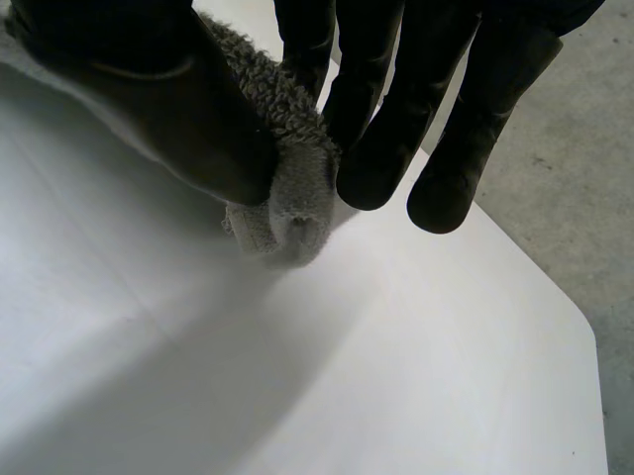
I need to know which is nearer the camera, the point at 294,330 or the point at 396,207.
point at 294,330
